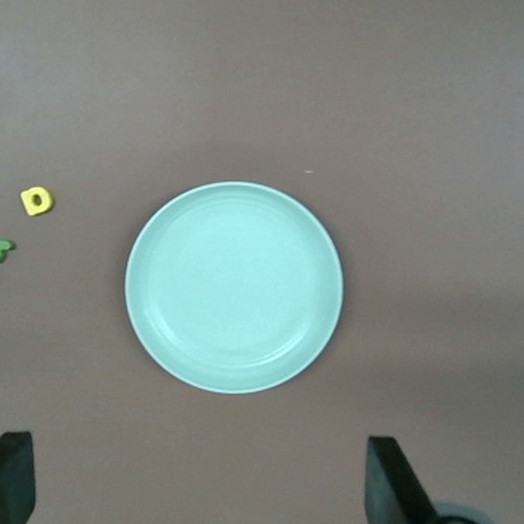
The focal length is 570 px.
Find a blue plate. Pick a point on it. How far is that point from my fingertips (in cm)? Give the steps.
Where the fingertips would meet: at (205, 448), depth ~ 16.4 cm
Blue plate: at (233, 280), depth ~ 53.8 cm
Ahead = object depth - fingertip depth = 53.8 - 16.4 = 37.4 cm
Right of the fingertips ~ 0.2 cm
Down from the fingertips ~ -2.4 cm
Distance = sqrt(ahead**2 + right**2 + down**2) = sqrt(37.4**2 + 0.2**2 + (-2.4)**2) = 37.5 cm
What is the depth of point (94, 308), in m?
0.554
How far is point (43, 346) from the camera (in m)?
0.562
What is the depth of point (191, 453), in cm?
57.0
